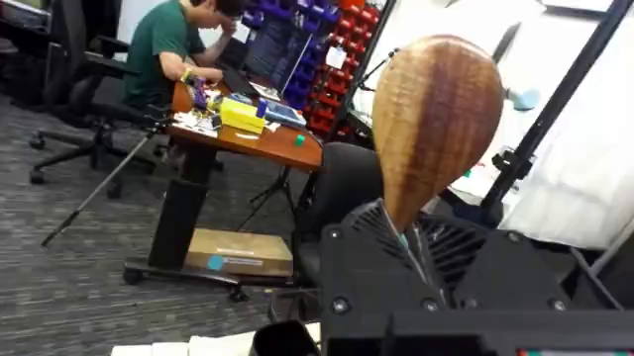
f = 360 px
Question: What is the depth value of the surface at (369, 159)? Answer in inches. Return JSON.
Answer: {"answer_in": 59.2}

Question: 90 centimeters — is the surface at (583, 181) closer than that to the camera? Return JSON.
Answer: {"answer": false}

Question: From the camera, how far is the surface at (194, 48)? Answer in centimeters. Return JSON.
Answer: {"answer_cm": 209.7}

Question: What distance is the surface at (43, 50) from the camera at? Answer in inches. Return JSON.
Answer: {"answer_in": 114.5}

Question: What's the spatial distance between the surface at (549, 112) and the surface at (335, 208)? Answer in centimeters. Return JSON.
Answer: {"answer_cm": 82.2}

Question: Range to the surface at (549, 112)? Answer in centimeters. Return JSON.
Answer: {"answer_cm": 124.5}

